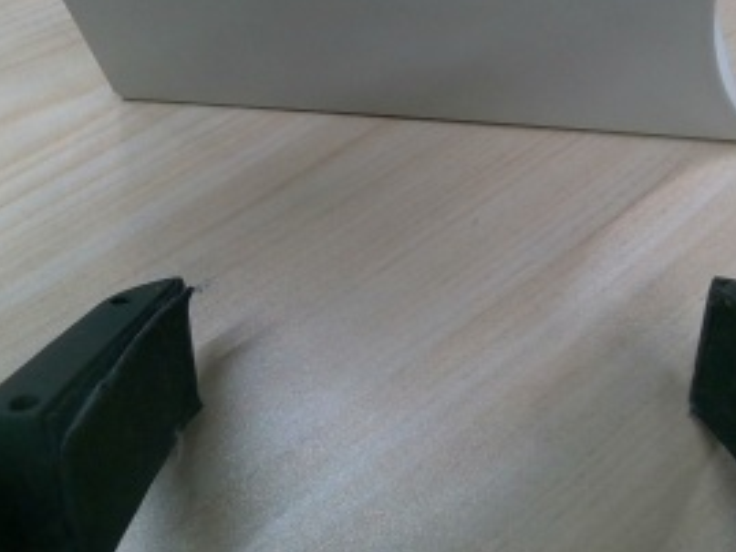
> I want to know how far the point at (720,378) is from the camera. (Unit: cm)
8.1 centimetres
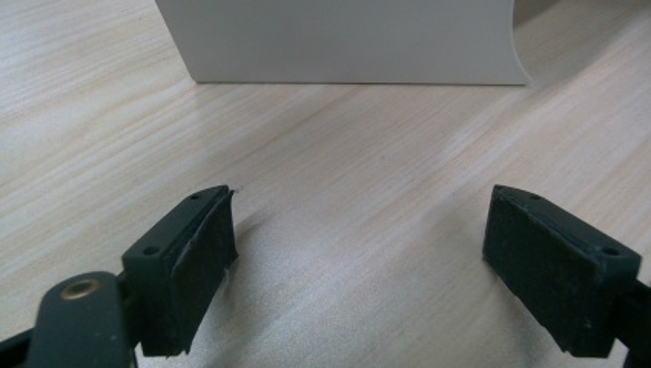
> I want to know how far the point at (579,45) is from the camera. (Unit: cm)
15.2 centimetres
